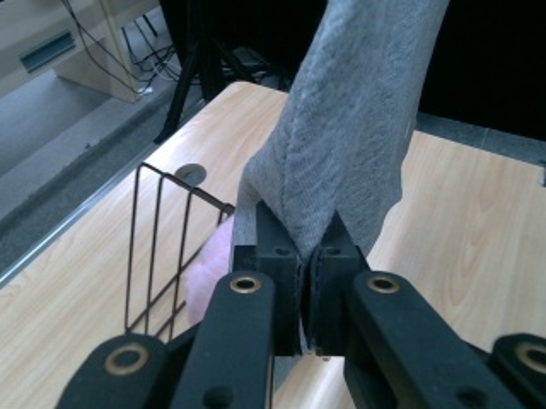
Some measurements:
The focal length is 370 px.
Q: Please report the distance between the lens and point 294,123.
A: Depth: 0.087 meters.
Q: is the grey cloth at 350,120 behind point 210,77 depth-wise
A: No.
